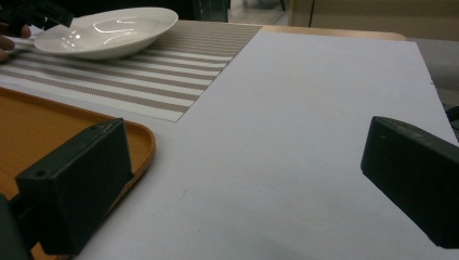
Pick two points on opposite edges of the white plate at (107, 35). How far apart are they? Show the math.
Physical span ≈ 18.7 cm
Edges: (38, 48), (175, 23)
Span in the image = √((175 - 38)² + (48 - 23)²) = 139 px
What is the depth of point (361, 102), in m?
0.230
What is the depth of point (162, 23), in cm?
39.2
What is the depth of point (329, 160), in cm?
17.5
